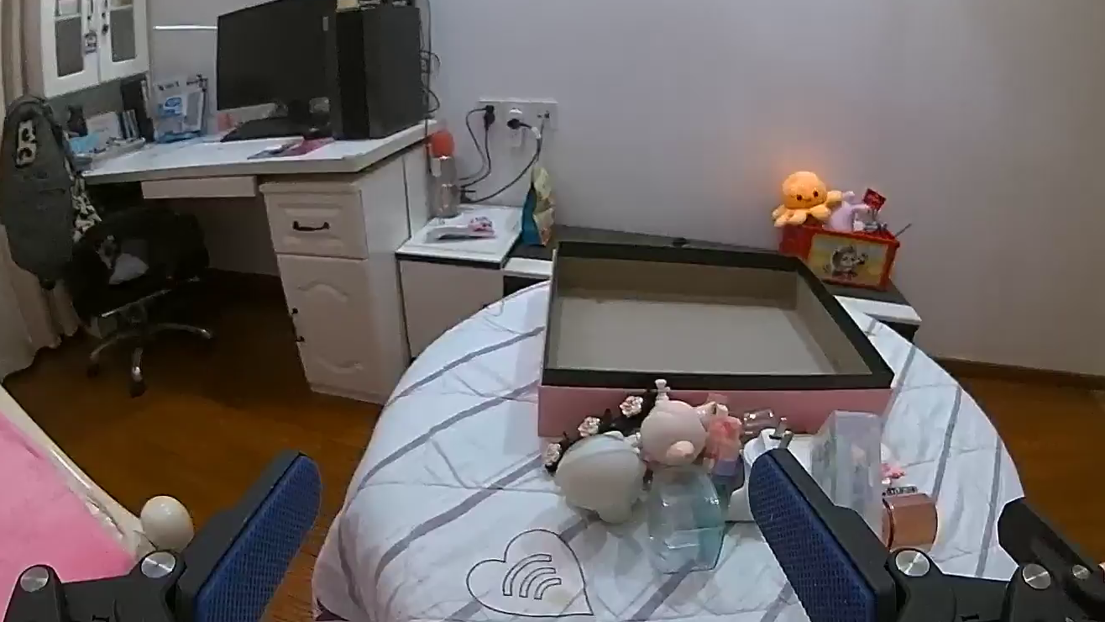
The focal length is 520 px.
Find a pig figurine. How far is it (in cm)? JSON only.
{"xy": [669, 432], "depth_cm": 29.2}
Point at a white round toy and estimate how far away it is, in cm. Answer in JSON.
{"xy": [602, 474], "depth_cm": 27.3}
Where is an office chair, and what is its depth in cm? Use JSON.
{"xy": [132, 272], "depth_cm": 132.4}
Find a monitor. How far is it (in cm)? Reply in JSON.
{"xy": [274, 71], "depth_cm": 141.5}
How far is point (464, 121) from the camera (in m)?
1.545
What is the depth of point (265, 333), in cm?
177.7
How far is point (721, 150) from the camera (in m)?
1.423
